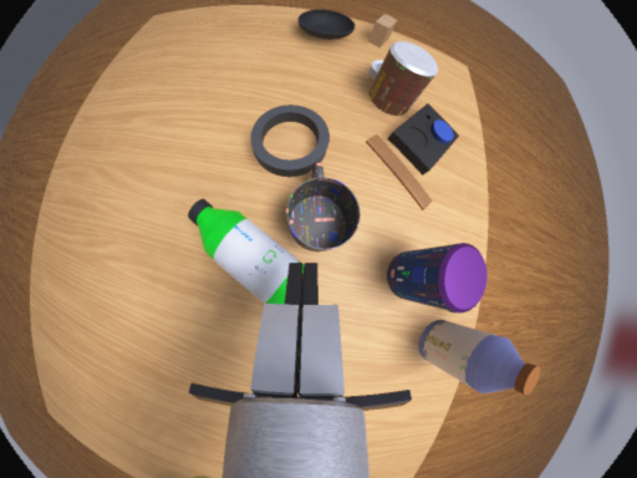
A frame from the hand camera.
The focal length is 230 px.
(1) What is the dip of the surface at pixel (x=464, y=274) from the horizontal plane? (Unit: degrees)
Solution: 0
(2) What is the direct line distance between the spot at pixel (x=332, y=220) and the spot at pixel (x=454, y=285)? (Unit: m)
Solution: 0.17
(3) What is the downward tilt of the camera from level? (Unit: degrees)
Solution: 80
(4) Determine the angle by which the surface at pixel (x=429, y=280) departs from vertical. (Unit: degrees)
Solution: 0
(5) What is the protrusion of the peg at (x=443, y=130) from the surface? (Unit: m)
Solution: 0.01
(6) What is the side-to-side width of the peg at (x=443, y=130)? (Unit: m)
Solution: 0.04
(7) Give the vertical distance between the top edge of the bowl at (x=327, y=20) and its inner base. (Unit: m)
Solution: 0.03
